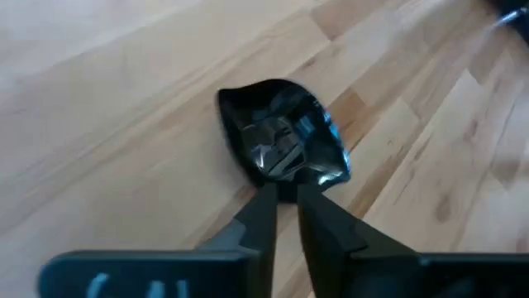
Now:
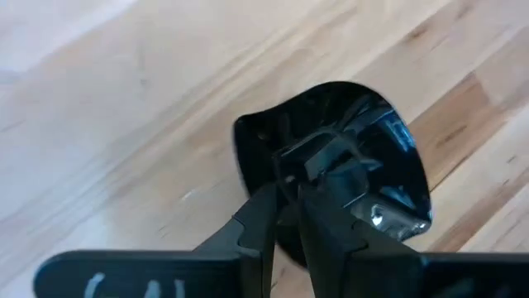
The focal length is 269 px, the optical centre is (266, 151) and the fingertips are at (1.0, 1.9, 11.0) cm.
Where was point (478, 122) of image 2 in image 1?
[361, 118]
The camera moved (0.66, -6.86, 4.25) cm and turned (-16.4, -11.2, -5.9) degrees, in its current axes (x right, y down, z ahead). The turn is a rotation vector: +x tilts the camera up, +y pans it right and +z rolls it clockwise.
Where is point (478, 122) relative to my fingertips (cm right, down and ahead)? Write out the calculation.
Match in image 1: (361, 118)
Lens distortion: small
Without the rotation = (361, 118) rotated by (16.4, 11.2, 5.9) degrees = (445, 42)
Disparity in y = 42 - 122 = -80 px
Pixels from centre = 42 - 151 = -109 px
Depth = (focal length * move down - pixels from centre * move ahead) / disparity = (269 * (-6.86) - (-109) * 4.25) / (-80) = (-1845.34 - (-463.25)) / (-80) = -1382.09 / (-80) = 17.3 cm
Right of the camera ~ 13.8 cm
Down from the camera ~ -1.9 cm
Offset = (right, down, depth) - fingertips = (13.8, -1.9, 17.3) - (1.0, 1.9, 11.0) = (12.8, -3.8, 6.3) cm
Between the fingers? no
